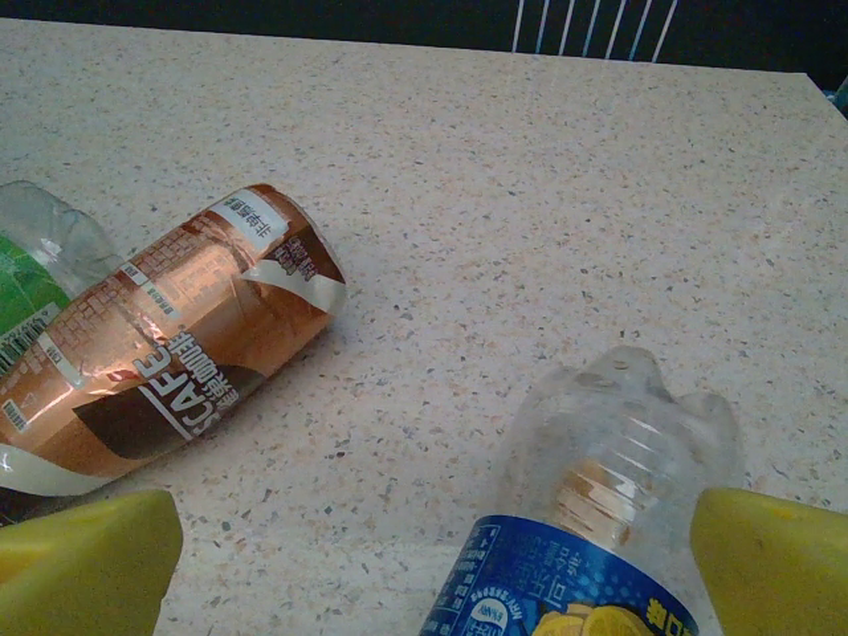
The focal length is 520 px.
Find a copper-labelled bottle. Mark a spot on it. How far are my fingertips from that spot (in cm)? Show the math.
Where the fingertips would meet: pixel (433, 515), depth ≈ 9.3 cm
Copper-labelled bottle: pixel (172, 345), depth ≈ 15.4 cm
Ahead = object depth − fingertip depth = 15.4 − 9.3 = 6.1 cm
Right of the fingertips ≈ -7.7 cm
Down from the fingertips ≈ -2.8 cm
Total distance = √(ahead² + right² + down²) = √(6.1² + (-7.7)² + (-2.8)²) = 10.2 cm
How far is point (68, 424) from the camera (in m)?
0.144
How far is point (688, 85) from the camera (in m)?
0.382
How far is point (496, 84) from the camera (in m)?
0.369
